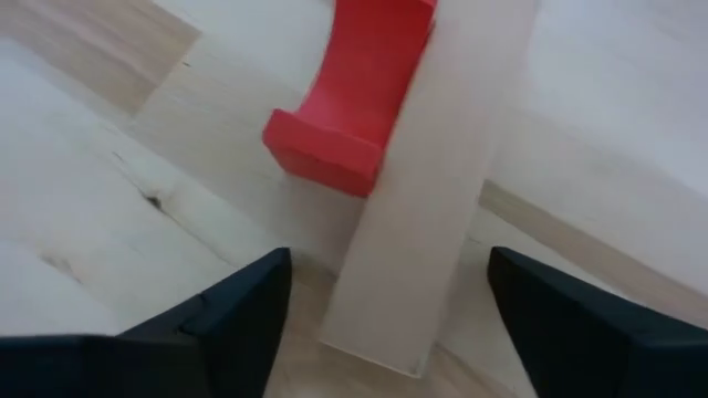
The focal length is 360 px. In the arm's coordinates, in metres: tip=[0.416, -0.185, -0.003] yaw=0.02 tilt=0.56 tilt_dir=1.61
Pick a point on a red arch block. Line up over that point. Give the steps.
Red arch block: pixel (360, 94)
Where the gripper would land: (390, 265)
Offset right in the image ≈ -0.009 m
Offset up in the image ≈ 0.047 m
Image right, in the arm's axes = (cos(yaw), sin(yaw)) = (cos(0.02), sin(0.02)) = (1.000, 0.020)
Image up, in the arm's axes = (-sin(yaw), cos(yaw)) = (-0.020, 1.000)
Move = offset right × image right + offset up × image up = -0.009 × (1.000, 0.020) + 0.047 × (-0.020, 1.000) = (-0.010, 0.047) m
Goal = tip + move = (0.416, -0.185) + (-0.010, 0.047) = (0.406, -0.138) m
Length of the move = √((-0.010)² + 0.047²) = 0.048 m
Lined up before moving (within 0.02 m)? 0.048 ≥ 0.02, so no
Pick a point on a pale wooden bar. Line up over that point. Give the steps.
Pale wooden bar: pixel (426, 210)
Where the gripper would land: (390, 265)
Offset right in the image ≈ 0.010 m
Offset up in the image ≈ 0.014 m
Image right, in the arm's axes = (cos(yaw), sin(yaw)) = (cos(0.02), sin(0.02)) = (1.000, 0.020)
Image up, in the arm's axes = (-sin(yaw), cos(yaw)) = (-0.020, 1.000)
Move = offset right × image right + offset up × image up = 0.010 × (1.000, 0.020) + 0.014 × (-0.020, 1.000) = (0.010, 0.014) m
Goal = tip + move = (0.416, -0.185) + (0.010, 0.014) = (0.426, -0.171) m
Length of the move = √(0.010² + 0.014²) = 0.017 m
Lined up before moving (within 0.02 m)? 0.017 < 0.02, so yes
